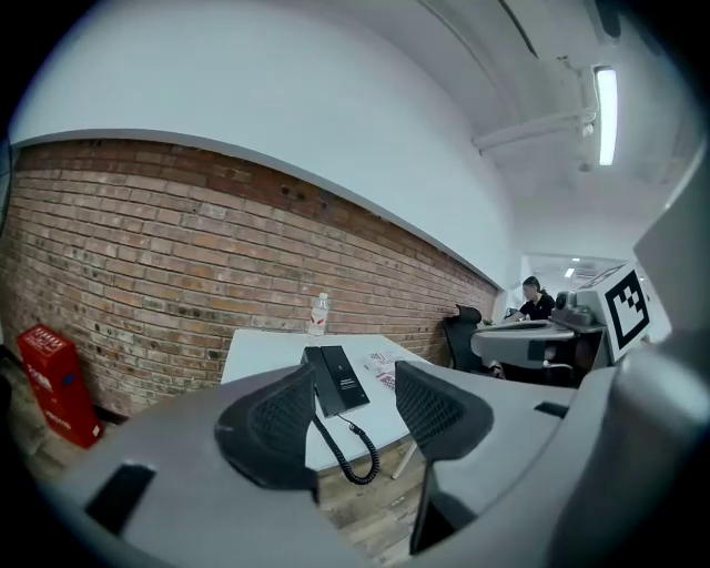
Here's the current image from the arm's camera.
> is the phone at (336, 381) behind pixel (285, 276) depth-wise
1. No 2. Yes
1
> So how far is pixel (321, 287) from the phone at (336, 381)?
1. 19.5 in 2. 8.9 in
1
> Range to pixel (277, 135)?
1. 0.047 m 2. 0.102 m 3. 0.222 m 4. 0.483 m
4
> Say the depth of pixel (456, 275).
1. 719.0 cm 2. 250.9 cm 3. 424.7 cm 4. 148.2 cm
4
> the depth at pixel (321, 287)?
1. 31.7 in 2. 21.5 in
1
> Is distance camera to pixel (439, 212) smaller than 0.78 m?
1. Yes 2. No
2
